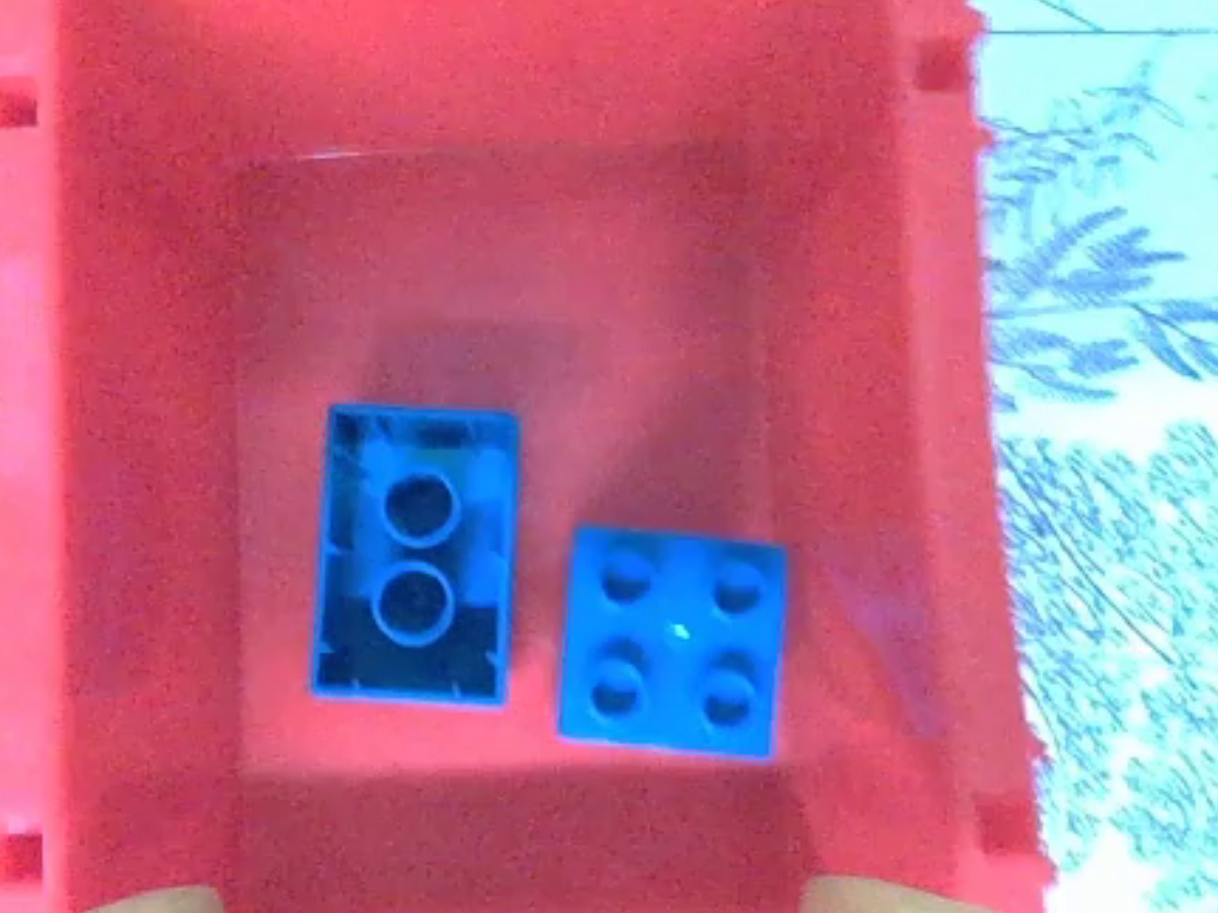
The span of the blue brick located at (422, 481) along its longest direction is 1.8 inches.
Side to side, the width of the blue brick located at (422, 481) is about 1.2 inches.
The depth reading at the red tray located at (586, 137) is 8.0 inches.
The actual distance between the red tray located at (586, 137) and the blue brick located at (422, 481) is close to 2.9 inches.
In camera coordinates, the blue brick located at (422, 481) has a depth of 7.2 inches.
